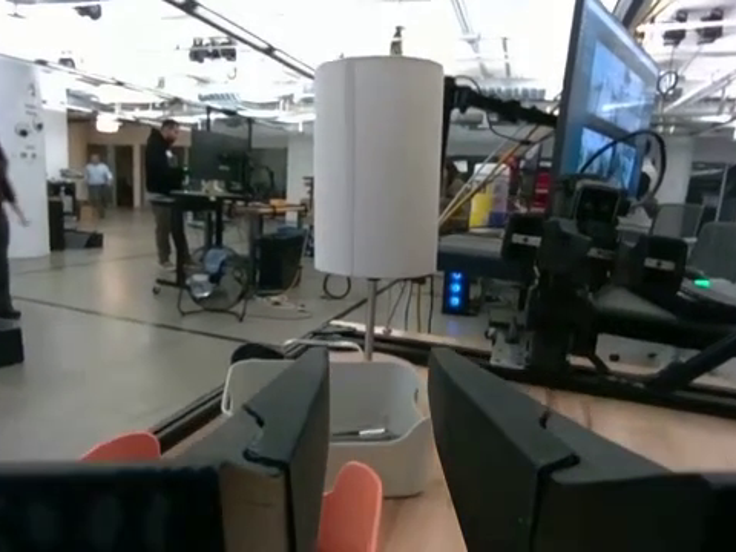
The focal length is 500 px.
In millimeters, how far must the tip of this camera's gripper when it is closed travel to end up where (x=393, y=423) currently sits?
404

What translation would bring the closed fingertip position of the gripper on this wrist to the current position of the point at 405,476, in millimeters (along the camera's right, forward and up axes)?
(26, 279, -137)

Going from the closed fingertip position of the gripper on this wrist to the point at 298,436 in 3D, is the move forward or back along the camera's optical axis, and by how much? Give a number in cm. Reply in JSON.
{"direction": "back", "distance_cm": 4.4}

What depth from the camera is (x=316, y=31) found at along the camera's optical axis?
455.7 cm

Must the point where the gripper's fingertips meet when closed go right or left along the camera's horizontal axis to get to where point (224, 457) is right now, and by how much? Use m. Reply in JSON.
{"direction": "left", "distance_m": 0.020}

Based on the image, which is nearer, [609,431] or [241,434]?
[241,434]

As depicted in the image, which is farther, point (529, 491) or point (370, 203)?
point (370, 203)

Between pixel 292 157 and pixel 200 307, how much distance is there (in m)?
2.099

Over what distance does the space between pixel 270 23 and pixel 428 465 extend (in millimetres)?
4881

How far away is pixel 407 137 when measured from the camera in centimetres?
53.8

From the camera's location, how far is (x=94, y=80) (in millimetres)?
4860

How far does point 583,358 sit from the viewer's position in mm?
638

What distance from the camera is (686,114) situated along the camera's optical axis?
14.765 ft

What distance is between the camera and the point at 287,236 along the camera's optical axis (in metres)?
3.853

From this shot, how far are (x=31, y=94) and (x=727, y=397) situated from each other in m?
5.335

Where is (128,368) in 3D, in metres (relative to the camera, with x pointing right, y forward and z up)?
(-1.217, 2.430, -0.470)

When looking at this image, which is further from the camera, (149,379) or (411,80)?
(149,379)

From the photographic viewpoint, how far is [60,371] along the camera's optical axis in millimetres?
2353

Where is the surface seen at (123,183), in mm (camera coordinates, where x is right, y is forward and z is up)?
(-2686, 5276, 1019)

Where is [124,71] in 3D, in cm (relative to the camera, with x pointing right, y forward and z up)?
(-247.7, 489.2, 208.6)

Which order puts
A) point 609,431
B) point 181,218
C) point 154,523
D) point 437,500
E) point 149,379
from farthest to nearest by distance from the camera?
1. point 181,218
2. point 149,379
3. point 609,431
4. point 437,500
5. point 154,523

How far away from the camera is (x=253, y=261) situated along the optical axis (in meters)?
3.761

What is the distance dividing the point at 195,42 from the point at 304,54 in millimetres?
1119

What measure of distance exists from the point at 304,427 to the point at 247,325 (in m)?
3.143

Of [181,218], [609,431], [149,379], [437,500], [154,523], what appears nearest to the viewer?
[154,523]

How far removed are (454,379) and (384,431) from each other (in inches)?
16.51

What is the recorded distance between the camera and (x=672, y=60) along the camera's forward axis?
4310 millimetres
